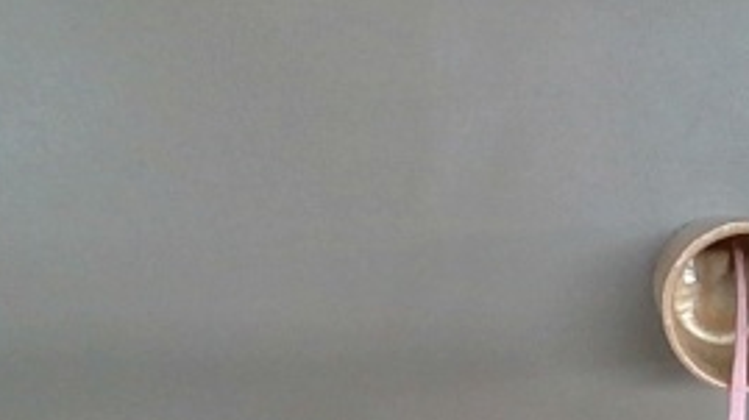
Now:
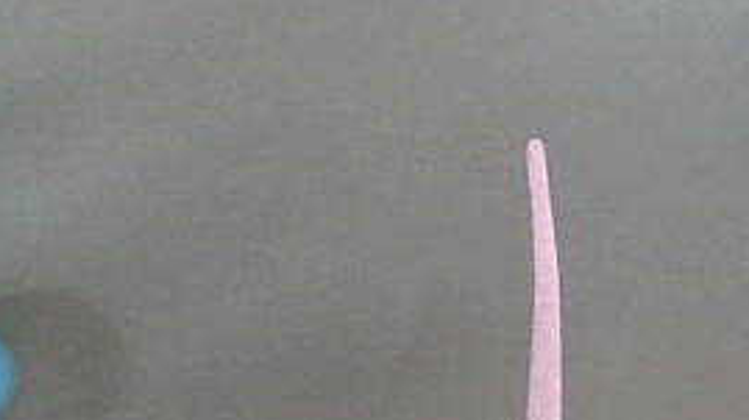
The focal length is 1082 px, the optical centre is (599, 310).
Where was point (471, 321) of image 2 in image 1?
[82, 410]
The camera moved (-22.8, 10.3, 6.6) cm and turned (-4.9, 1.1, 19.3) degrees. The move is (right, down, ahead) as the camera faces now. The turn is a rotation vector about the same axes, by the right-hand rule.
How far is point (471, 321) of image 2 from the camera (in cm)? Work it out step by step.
In image 1: (82, 410)
Lens distortion: small
Without the rotation = (82, 410) rotated by (4.9, -1.1, -19.3) degrees = (109, 488)
Disparity in x = 109 − 471 = -362 px
Pixels from centre = 109 − 599 = -490 px
Depth = (focal length × move right − pixels from centre × move ahead) / disparity = (1082 × (-22.8) − (-490) × 6.6) / (-362) = (-24669.6 − (-3234)) / (-362) = -21435.6 / (-362) = 59.2 cm
